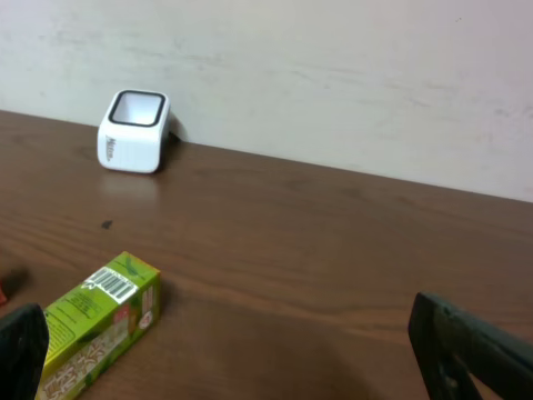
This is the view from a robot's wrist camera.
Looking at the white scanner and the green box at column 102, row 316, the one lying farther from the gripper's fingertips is the white scanner.
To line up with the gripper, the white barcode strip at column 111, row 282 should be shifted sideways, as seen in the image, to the right.
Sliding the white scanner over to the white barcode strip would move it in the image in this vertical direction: down.
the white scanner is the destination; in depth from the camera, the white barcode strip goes farther
